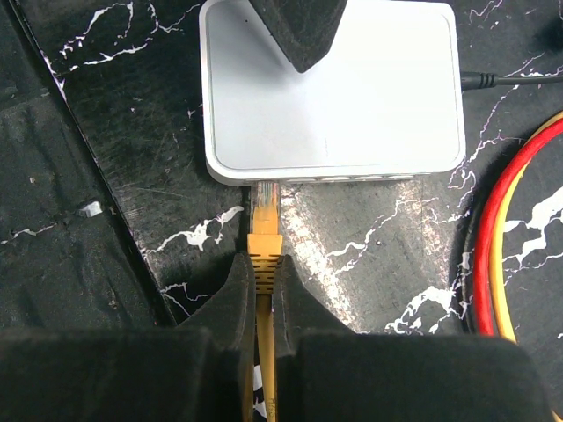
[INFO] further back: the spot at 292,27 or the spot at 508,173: the spot at 508,173
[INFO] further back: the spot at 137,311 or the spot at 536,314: the spot at 536,314
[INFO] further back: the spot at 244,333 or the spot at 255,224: the spot at 255,224
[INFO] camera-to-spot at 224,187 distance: 15.8 centimeters
